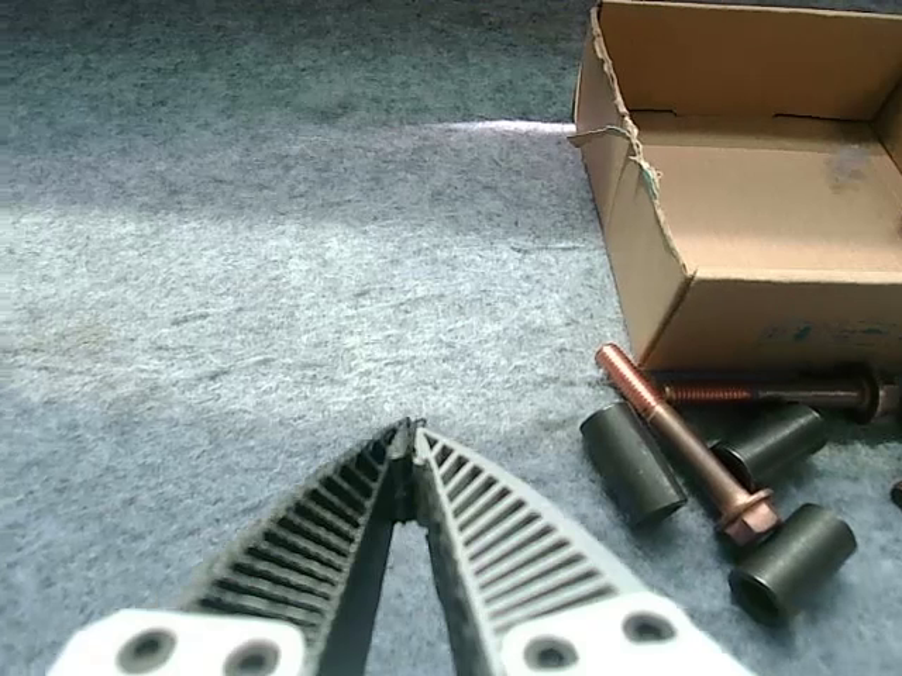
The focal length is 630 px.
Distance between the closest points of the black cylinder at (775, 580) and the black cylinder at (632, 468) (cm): 2.1 centimetres
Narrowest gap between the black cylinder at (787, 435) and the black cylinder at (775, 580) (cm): 1.0 centimetres
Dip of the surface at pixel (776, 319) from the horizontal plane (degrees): 90 deg
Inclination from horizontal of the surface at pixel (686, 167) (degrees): 1 deg
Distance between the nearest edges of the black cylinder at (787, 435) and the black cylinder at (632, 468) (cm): 1.8 centimetres
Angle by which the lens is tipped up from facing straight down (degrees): 35 deg
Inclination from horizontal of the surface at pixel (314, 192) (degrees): 0 deg
